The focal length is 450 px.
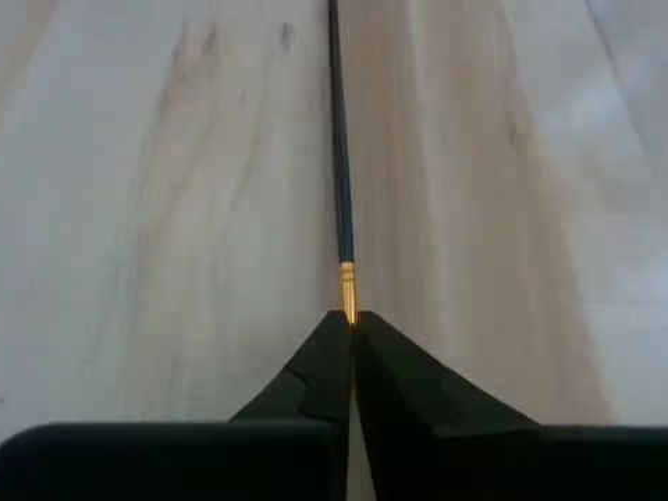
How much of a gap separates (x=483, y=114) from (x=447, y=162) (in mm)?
30

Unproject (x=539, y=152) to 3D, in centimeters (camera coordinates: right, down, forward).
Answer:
(7.1, -3.4, 15.9)

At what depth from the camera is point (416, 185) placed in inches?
5.57

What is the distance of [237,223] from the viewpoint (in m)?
0.12

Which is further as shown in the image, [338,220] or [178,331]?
[338,220]

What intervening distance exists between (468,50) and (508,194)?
0.07 m

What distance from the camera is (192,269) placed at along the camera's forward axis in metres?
0.11

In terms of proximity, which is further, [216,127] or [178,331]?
[216,127]

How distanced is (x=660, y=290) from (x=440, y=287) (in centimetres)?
7.1

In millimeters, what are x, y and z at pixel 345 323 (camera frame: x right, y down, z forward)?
(2, 16, 97)

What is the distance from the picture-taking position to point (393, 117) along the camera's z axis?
154mm

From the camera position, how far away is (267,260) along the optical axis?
119mm

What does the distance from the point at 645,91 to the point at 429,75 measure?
0.309 feet

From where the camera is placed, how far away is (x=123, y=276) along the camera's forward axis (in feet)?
0.36

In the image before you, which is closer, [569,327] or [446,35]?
[569,327]

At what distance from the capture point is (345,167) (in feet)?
0.46

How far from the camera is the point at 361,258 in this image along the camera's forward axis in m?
0.12

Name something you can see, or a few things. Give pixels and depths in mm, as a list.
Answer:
- brush [337,153]: 142 mm
- gold ferrule [345,290]: 118 mm
